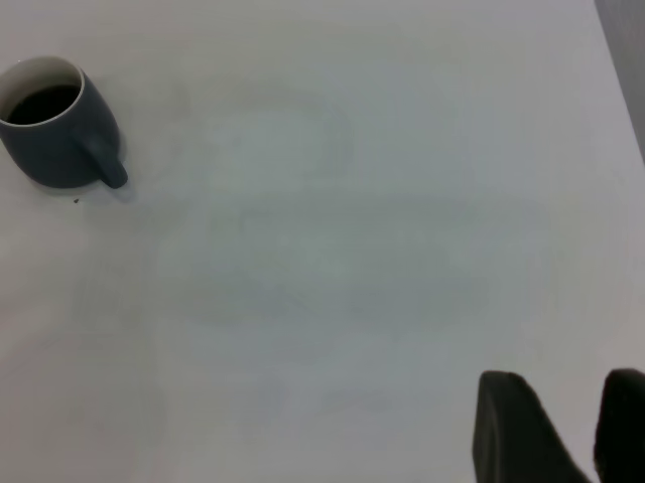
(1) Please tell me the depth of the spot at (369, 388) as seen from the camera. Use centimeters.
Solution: 48
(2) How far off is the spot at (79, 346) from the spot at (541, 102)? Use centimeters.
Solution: 49
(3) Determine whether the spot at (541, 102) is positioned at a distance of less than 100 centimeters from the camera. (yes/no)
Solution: yes
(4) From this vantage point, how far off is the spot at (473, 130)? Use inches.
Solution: 24
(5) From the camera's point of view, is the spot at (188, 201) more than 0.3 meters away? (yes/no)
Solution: yes
